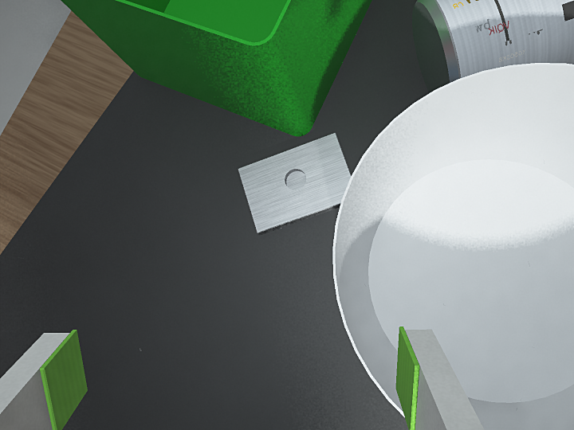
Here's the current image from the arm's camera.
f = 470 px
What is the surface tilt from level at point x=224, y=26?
0 degrees

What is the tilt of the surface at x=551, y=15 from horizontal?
27 degrees

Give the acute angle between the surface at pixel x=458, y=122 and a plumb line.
6 degrees

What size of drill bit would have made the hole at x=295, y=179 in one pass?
1.5cm

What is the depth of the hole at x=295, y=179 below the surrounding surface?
0.6cm

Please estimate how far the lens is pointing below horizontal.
74 degrees

